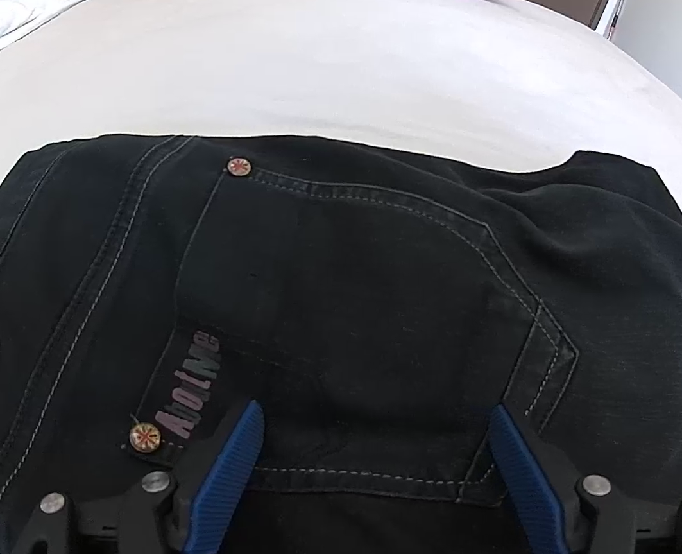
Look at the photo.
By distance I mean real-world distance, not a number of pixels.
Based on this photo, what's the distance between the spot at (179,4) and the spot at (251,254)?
Looks like 59.3 cm.
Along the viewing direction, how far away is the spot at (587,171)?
About 18.5 cm.
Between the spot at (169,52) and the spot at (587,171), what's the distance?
It's about 37.9 cm.
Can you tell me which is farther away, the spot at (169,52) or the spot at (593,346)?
The farther one is the spot at (169,52).
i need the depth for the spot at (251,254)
About 13.7 cm.
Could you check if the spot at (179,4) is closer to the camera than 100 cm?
yes
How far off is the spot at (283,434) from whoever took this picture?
About 11.5 cm.
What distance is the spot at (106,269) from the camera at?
13.0 cm or so.
